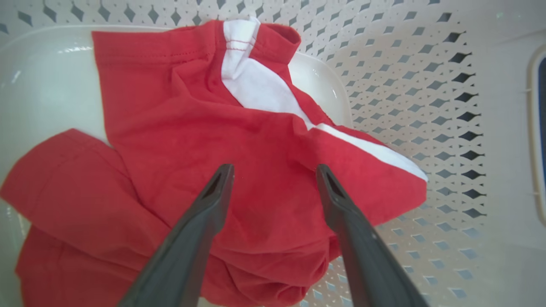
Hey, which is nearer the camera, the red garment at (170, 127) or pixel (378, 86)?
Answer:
The red garment at (170, 127) sits closer.
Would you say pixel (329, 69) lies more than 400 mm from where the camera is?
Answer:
No.
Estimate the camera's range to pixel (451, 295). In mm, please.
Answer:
That's 114 mm.
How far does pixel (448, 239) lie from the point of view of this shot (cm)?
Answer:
Around 13.1 cm.
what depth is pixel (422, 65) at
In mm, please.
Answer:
It's 137 mm away.
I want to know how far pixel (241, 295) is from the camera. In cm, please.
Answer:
It's roughly 12.5 cm from the lens.
